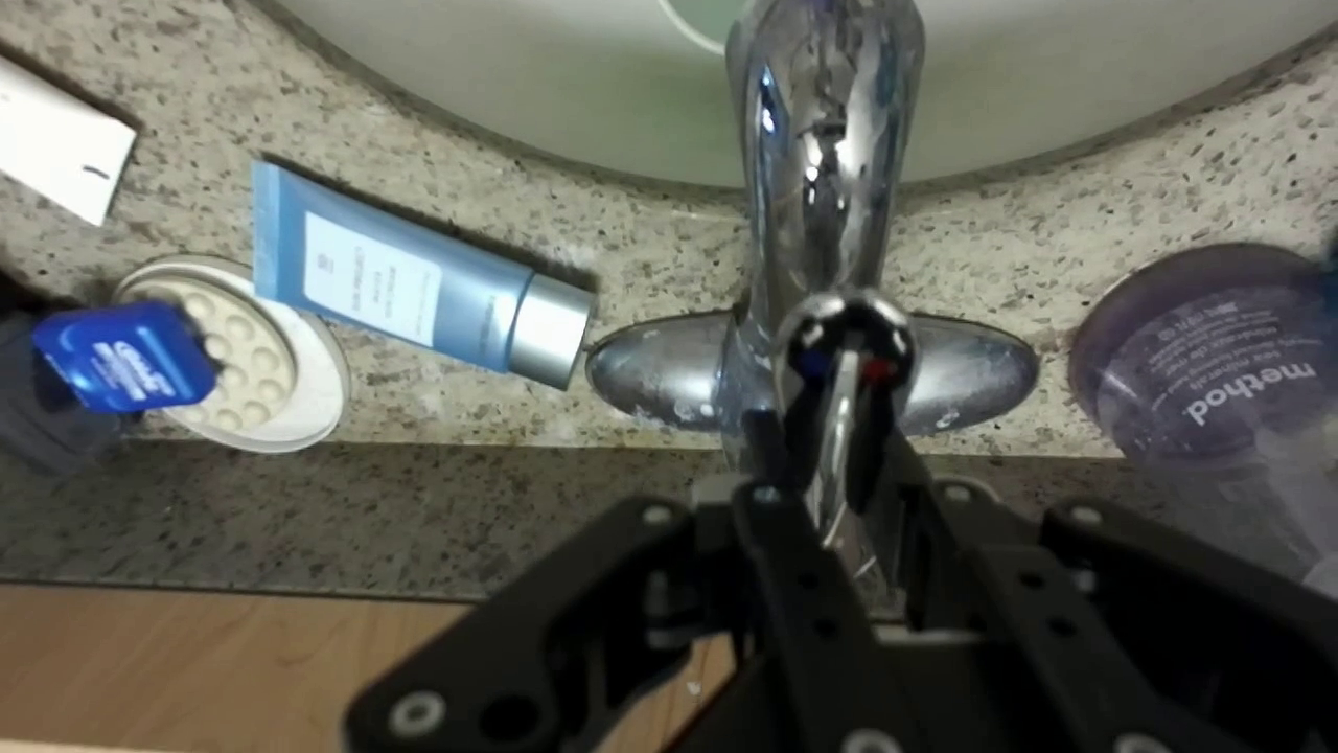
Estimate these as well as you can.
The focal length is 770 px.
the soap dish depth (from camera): 0.291 m.
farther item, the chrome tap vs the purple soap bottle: The purple soap bottle.
